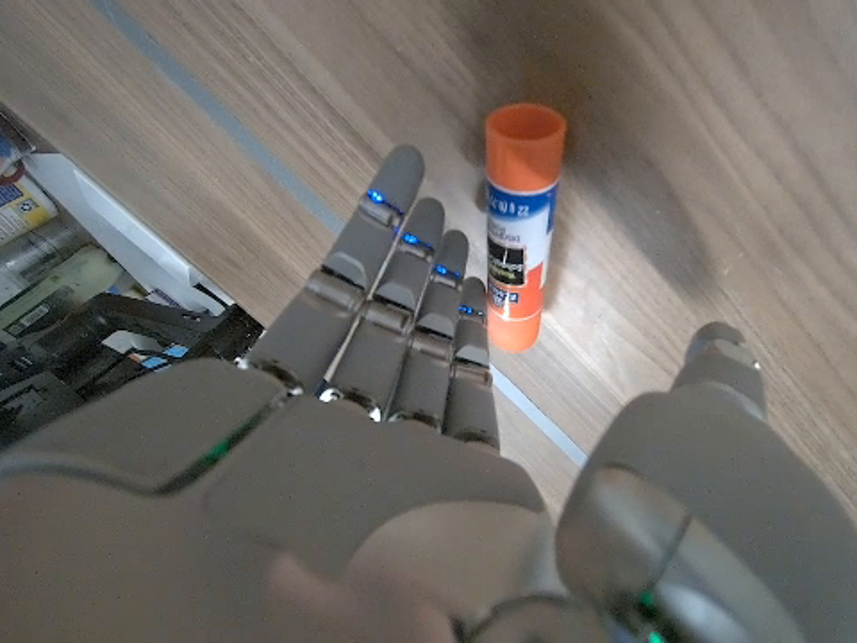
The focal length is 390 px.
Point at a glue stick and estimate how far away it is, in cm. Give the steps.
Location: (520, 225)
Endpoints: (525, 104), (525, 349)
Size in the image = 349 − 104 = 245 px
Real size ≈ 9.4 cm
Depth = focal length × real size / size in the image = 390 × 9.4 / 245 = 15.0 cm
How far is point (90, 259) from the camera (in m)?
0.774
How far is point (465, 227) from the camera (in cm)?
19.4
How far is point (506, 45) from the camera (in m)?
0.131
